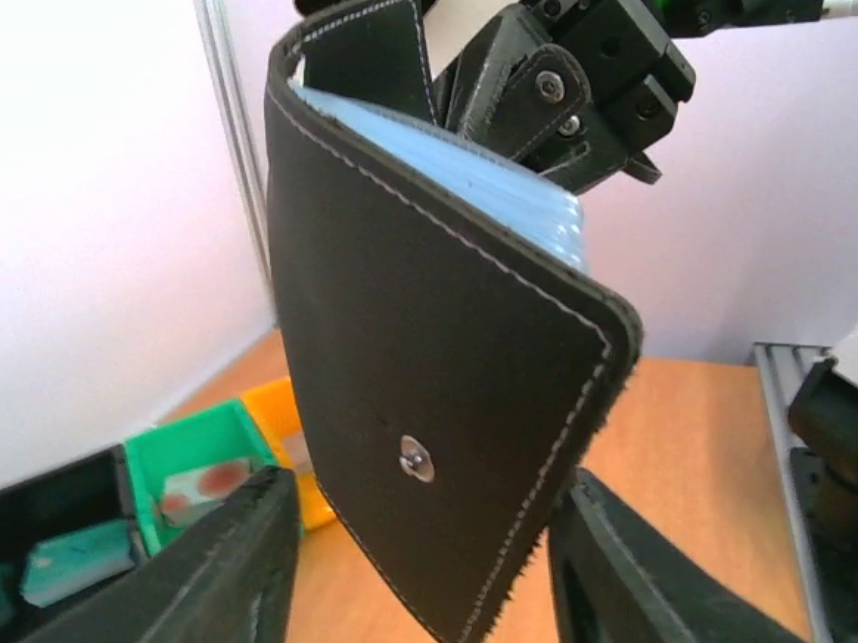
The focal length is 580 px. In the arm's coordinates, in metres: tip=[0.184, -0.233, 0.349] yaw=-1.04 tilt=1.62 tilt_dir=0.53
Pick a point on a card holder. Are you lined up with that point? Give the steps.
Card holder: pixel (462, 362)
Spot straight below the gripper: (423, 499)
Offset right in the picture ≈ 0.009 m
Offset up in the picture ≈ -0.002 m
Picture right, in the arm's axes = (cos(yaw), sin(yaw)) = (cos(-1.04), sin(-1.04)) = (0.506, -0.862)
Picture up, in the arm's axes = (-sin(yaw), cos(yaw)) = (0.862, 0.506)
Move = offset right × picture right + offset up × picture up = 0.009 × (0.506, -0.862) + (-0.002) × (0.862, 0.506) = (0.003, -0.009) m
Goal = tip + move = (0.184, -0.233) + (0.003, -0.009) = (0.187, -0.242) m
Distance to move = √(0.003² + (-0.009)²) = 0.009 m
Lined up (within 0.02 m)? 0.009 < 0.02, so yes
